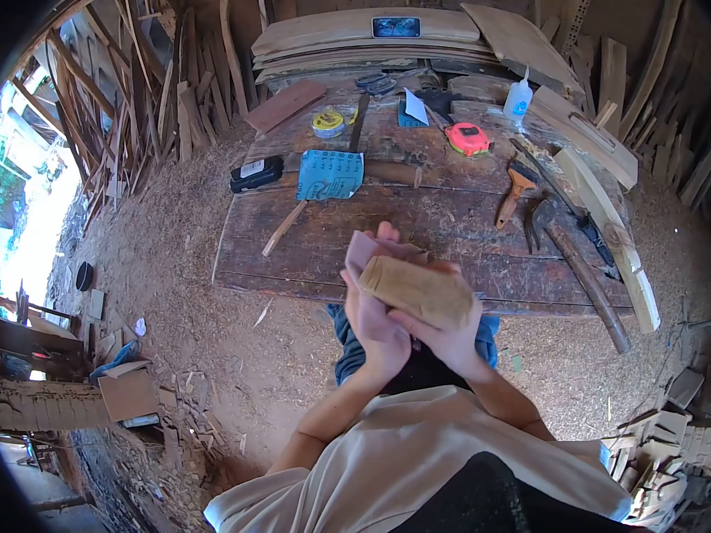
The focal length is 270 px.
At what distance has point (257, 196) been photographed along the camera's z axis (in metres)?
0.450

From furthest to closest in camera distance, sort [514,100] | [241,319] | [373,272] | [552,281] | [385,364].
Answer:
1. [241,319]
2. [514,100]
3. [552,281]
4. [385,364]
5. [373,272]

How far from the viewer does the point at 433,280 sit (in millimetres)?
228

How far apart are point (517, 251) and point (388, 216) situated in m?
0.211

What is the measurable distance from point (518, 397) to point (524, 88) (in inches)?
22.15

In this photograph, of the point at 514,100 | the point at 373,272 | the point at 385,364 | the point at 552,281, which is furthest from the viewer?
the point at 514,100

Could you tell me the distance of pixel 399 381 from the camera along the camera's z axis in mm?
440

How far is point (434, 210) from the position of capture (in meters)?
0.403

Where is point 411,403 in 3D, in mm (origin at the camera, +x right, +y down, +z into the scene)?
(89, 224, 399)

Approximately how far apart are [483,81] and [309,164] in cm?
48.7

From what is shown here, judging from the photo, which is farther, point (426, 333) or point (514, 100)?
point (514, 100)

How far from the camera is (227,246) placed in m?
0.431

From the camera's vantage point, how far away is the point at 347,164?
1.366 ft

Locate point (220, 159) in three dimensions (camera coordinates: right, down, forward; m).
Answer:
(-0.947, -0.739, 1.611)

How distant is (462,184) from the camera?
414mm

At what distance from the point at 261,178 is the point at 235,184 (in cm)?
5.4

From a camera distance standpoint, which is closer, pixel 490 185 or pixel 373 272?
pixel 373 272

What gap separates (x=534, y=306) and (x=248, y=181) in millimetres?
520

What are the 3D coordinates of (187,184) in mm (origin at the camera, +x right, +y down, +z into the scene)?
(-1212, -586, 1614)

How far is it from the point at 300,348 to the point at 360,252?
1.070 meters

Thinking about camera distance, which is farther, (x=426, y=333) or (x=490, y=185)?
(x=490, y=185)

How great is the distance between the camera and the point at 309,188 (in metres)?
0.436

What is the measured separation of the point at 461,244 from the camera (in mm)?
384
